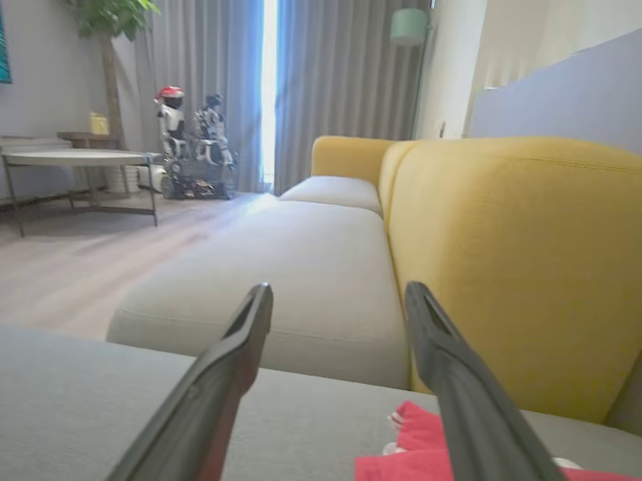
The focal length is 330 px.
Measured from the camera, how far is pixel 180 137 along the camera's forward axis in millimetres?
3534

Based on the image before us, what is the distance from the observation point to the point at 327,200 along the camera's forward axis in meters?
1.733

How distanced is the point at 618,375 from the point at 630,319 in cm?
9.8

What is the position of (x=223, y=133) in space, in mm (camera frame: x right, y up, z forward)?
(-966, 1057, 3391)

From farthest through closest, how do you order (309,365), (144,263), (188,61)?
1. (188,61)
2. (144,263)
3. (309,365)

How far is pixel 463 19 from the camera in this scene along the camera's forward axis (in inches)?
75.32

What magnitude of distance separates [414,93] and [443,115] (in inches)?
56.42

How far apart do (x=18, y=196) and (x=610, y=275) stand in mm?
2909

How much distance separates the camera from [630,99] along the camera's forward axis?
55.6 cm

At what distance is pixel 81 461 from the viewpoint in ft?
0.854

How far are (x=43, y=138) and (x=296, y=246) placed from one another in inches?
101.43

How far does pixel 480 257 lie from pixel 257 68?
12.064ft

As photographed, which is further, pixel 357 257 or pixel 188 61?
pixel 188 61

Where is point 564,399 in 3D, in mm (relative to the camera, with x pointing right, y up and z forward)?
(370, -242, 461)

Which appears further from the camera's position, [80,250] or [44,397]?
[80,250]

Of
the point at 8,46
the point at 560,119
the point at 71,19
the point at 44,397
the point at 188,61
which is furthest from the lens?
the point at 188,61

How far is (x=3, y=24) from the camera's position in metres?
2.260

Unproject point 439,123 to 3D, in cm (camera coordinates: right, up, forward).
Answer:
(78.0, 76.8, 218.9)

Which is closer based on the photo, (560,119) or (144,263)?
(560,119)

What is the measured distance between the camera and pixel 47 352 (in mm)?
414

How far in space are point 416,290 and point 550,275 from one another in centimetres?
41.4

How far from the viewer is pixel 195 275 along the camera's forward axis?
697mm

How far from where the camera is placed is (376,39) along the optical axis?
3339 millimetres
